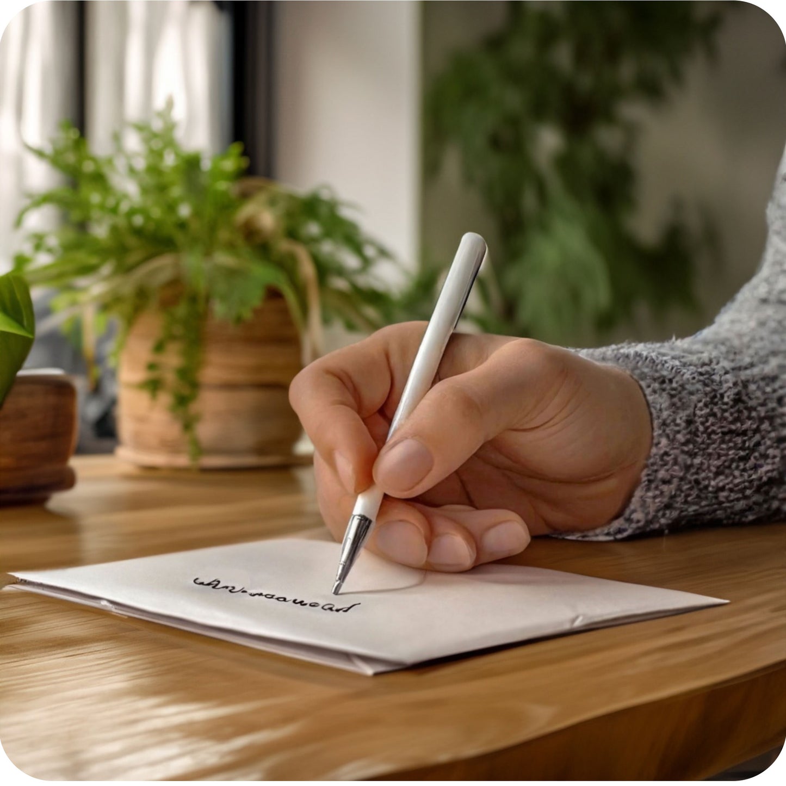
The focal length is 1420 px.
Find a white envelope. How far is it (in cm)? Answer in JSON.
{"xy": [365, 604], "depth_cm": 45.4}
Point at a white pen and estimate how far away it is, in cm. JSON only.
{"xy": [418, 386], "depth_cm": 52.5}
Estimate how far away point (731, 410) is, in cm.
61.1
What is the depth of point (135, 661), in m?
0.42
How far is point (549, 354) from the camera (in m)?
0.54
